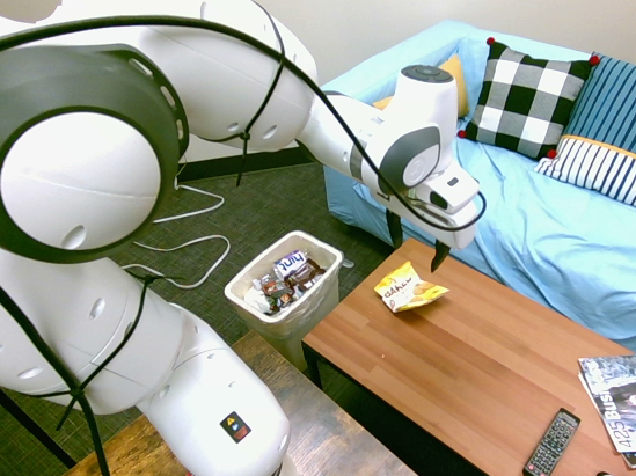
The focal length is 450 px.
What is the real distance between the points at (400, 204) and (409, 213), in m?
0.022
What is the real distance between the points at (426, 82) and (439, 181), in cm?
14.6
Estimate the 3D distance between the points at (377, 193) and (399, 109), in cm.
23.9
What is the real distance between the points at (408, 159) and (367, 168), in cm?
5.2
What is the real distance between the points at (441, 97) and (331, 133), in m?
0.146
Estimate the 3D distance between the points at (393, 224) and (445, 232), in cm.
13.2
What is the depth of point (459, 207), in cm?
66.8
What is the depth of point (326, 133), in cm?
58.6
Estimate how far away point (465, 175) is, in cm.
67.3
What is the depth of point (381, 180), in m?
0.560
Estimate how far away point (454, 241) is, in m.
0.704
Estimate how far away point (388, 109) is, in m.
0.563
